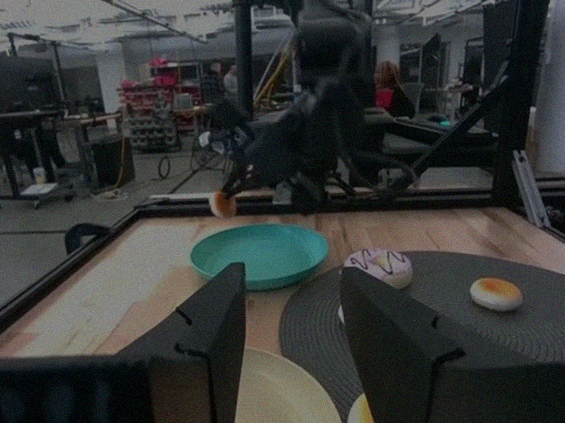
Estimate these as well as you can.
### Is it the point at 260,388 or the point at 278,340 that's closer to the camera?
point at 260,388

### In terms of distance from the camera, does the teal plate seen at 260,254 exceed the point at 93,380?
yes

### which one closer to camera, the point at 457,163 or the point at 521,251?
point at 521,251

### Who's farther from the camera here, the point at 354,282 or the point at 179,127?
point at 179,127

